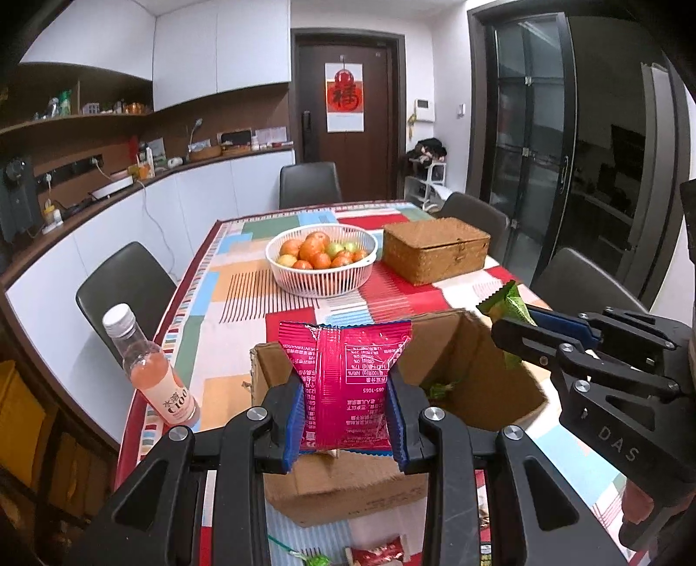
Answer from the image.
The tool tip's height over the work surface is 22 cm.
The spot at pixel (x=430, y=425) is 25 cm above the work surface.
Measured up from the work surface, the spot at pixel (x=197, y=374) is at 0 cm.
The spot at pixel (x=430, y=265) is 5 cm above the work surface.
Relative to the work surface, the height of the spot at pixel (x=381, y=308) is 0 cm.
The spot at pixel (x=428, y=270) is 4 cm above the work surface.
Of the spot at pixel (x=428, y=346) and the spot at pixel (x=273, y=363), the spot at pixel (x=273, y=363) is higher.
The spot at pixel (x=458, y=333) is 11 cm above the work surface.
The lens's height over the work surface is 32 cm.
